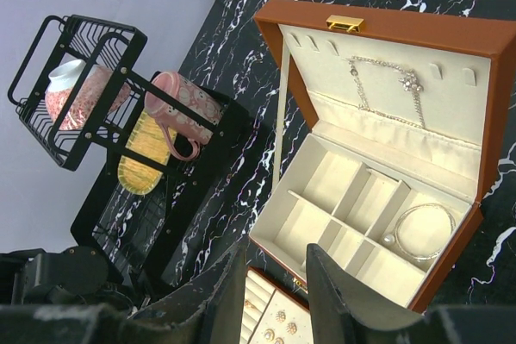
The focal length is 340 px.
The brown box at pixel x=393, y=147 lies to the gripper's right.
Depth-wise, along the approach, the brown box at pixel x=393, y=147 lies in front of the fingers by 8.4 inches.
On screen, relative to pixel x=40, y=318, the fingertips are higher.
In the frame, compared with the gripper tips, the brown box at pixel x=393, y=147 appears higher.
